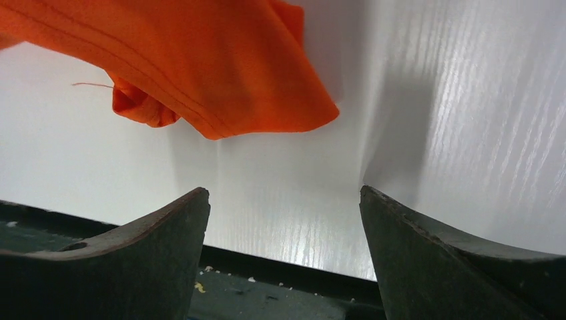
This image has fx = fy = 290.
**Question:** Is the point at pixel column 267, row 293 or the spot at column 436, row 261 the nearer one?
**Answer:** Closer: the spot at column 436, row 261

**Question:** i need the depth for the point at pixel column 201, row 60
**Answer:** The camera is 4.8 inches from the point at pixel column 201, row 60.

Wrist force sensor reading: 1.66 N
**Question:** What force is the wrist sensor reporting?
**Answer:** 1.66 N

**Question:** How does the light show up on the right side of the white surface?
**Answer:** It shows up as a soft, glossy sheen with some blurry shadows.

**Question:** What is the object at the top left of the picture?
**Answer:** It is a piece of orange fabric with a stitched hem.

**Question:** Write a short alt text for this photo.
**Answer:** An orange cloth lies on a shiny white surface, with two dark gripper fingers reaching in from the bottom.

